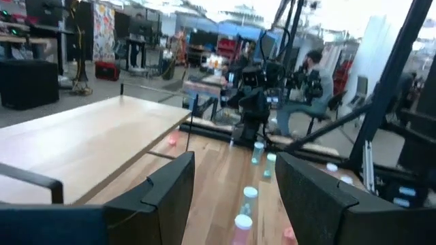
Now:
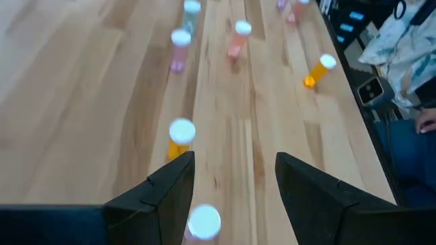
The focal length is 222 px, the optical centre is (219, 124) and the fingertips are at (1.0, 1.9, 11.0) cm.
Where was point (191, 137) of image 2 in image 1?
out of view
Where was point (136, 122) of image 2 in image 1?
out of view
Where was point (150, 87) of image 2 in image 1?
out of view
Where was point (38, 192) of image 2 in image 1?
out of view
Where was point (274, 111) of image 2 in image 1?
out of view
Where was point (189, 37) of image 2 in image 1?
[250, 220]
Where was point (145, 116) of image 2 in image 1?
out of view
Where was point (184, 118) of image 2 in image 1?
out of view
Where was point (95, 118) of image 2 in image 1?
out of view
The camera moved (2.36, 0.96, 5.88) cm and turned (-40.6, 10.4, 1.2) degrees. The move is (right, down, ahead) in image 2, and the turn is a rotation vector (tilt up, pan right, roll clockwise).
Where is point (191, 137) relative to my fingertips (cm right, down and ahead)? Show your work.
Same point in image 1: out of view, so can't triangulate
Depth ≈ 22.8 cm
Right of the camera = (x − centre x) × depth ÷ focal length = (191 − 219) × 22.8 ÷ 222 = -2.9 cm
Down from the camera = (y − centre y) × depth ÷ focal length = (137 − 124) × 22.8 ÷ 222 = 1.3 cm
Offset = (right, down, depth) − fingertips = (-2.9, 1.3, 22.8) − (1.0, 1.9, 11.0) = (-3.9, -0.6, 11.8) cm
Between the fingers? no
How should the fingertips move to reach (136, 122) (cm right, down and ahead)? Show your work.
Same point in image 1: out of view, so can't triangulate
Depth ≈ 28.7 cm
Right of the camera = (x − centre x) × depth ÷ focal length = (136 − 219) × 28.7 ÷ 222 = -10.7 cm
Down from the camera = (y − centre y) × depth ÷ focal length = (122 − 124) × 28.7 ÷ 222 = -0.3 cm
Offset = (right, down, depth) − fingertips = (-10.7, -0.3, 28.7) − (1.0, 1.9, 11.0) = (-11.7, -2.2, 17.7) cm
Between the fingers? no
